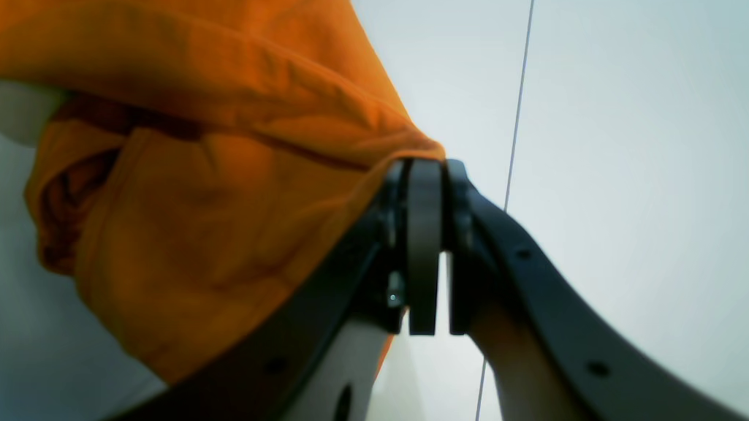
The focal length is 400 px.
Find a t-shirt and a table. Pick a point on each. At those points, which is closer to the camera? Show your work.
T-shirt: at (186, 181), depth ~ 18.1 cm
Table: at (696, 181), depth ~ 26.2 cm
Compare the depths: 18.1 < 26.2
Answer: t-shirt
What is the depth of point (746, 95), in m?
0.273
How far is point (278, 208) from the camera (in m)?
0.183
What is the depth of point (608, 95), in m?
0.254
